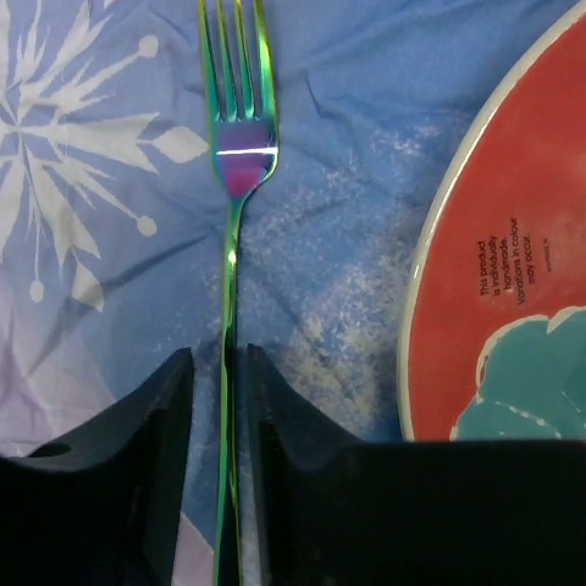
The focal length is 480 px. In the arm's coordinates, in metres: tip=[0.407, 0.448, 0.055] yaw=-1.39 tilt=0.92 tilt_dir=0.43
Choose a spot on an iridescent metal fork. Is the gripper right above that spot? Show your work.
Iridescent metal fork: at (232, 183)
Going straight down, the gripper lands at: (226, 356)
Gap right in the image: about 0.005 m
Gap up in the image: about 0.054 m
Image right, in the arm's axes = (cos(yaw), sin(yaw)) = (cos(-1.39), sin(-1.39)) = (0.180, -0.984)
Image up, in the arm's axes = (-sin(yaw), cos(yaw)) = (0.984, 0.180)
Move = gap right * image right + gap up * image up = 0.005 * (0.180, -0.984) + 0.054 * (0.984, 0.180) = (0.054, 0.005) m
Target = tip + move = (0.407, 0.448) + (0.054, 0.005) = (0.461, 0.453) m
Distance to move = sqrt(0.054^2 + 0.005^2) = 0.054 m
Lined up (within 0.02 m)? 0.054 >= 0.02, so no
